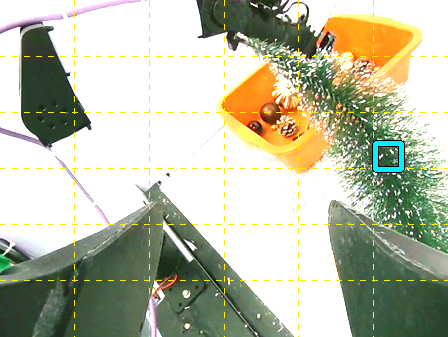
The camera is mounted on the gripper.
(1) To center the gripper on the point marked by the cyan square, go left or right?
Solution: right
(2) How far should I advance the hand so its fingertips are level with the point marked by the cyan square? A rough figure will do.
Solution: 9 centimetres
